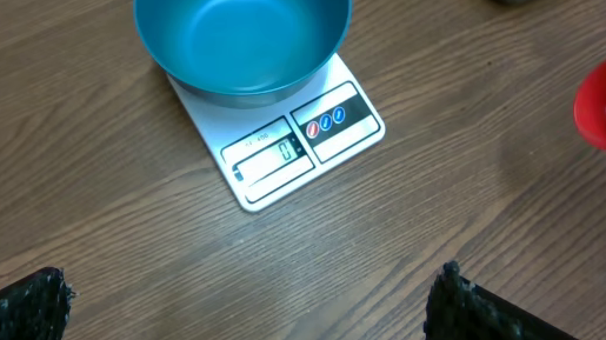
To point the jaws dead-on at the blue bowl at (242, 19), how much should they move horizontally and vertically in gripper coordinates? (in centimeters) Move 1.1 centimeters to the left and 2.9 centimeters up.
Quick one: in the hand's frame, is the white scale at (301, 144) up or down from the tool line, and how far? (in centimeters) It's 7.1 centimeters down in the gripper's frame.
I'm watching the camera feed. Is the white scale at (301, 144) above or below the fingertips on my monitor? In the shot, the white scale at (301, 144) is above the fingertips.
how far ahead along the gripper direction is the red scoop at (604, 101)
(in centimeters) Approx. 16.9 centimeters.
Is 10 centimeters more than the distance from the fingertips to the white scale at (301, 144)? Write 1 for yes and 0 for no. 0
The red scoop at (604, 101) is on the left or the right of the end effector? From what I can see, right.
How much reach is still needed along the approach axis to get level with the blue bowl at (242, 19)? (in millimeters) 308 millimeters forward.
